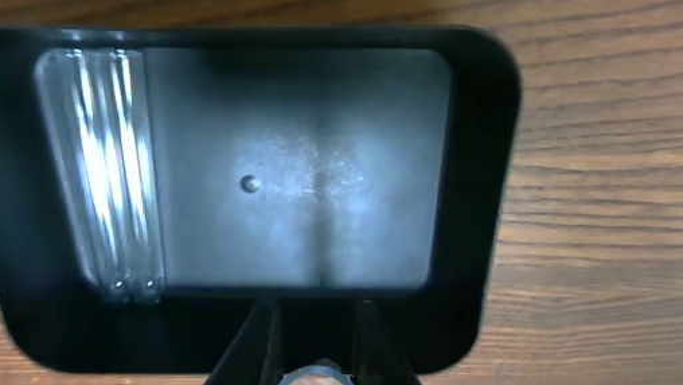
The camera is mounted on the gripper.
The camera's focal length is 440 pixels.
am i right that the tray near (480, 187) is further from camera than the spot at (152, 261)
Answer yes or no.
No
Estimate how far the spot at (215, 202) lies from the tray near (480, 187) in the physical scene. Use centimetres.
10.9 centimetres
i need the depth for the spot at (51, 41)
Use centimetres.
15.5 centimetres
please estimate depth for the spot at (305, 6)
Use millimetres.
163 millimetres
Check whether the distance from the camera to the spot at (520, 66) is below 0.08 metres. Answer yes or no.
No
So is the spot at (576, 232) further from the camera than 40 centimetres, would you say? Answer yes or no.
No
